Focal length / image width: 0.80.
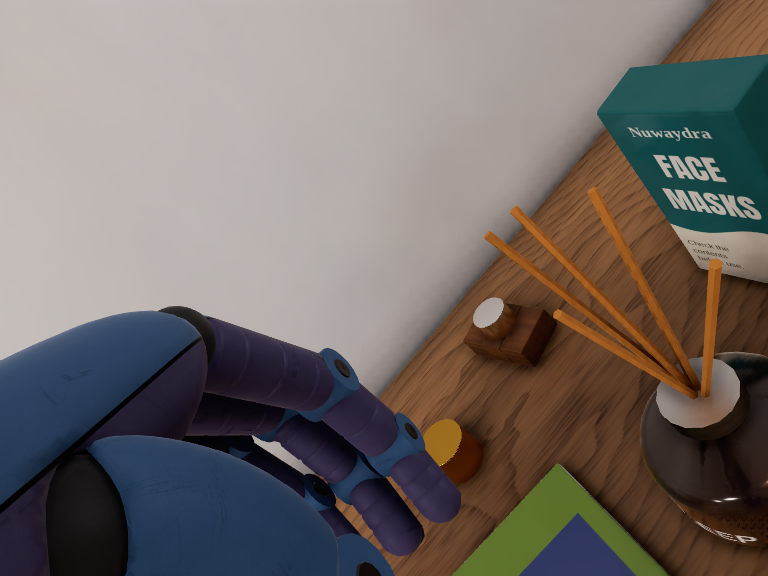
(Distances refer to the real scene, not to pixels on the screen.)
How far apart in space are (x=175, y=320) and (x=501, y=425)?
0.295m

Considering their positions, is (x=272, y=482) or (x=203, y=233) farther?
(x=203, y=233)

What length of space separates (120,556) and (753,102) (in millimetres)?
259

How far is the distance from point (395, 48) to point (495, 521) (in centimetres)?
30.1

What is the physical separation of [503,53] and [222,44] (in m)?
0.198

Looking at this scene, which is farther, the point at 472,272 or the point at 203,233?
the point at 472,272

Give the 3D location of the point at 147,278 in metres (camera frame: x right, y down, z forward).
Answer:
(-0.149, -0.006, 0.391)

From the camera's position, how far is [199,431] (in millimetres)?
161

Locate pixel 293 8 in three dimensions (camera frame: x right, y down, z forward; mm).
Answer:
(-55, -171, 379)

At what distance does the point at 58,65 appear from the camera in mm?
339

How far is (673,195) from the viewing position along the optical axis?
1.011 feet

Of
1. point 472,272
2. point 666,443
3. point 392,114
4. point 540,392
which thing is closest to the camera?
point 666,443

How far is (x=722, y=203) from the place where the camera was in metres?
0.287

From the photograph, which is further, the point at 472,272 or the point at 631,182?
the point at 472,272

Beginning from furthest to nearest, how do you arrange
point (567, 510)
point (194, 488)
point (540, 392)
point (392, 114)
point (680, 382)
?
point (392, 114) > point (540, 392) > point (567, 510) > point (680, 382) > point (194, 488)

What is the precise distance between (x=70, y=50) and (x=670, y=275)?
36.3 cm

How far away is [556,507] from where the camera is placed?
0.318 meters

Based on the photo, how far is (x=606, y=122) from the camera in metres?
0.293

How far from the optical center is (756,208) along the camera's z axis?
27.4cm

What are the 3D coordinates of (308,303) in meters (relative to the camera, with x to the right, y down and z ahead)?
(-0.054, 0.011, 0.441)

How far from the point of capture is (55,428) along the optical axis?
0.082m

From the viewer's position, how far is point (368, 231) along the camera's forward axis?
1.454 ft

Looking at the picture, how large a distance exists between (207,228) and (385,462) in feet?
0.834
